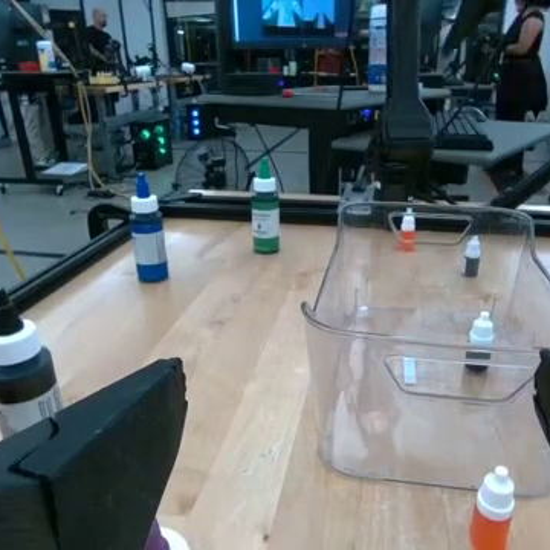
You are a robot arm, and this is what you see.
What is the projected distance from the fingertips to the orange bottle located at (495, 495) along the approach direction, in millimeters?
88 mm
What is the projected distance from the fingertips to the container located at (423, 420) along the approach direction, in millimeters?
140 mm
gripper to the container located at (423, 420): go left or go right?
right
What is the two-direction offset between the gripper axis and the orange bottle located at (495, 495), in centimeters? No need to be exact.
right by 8 cm, down by 12 cm
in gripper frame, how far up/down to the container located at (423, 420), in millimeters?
down by 115 mm
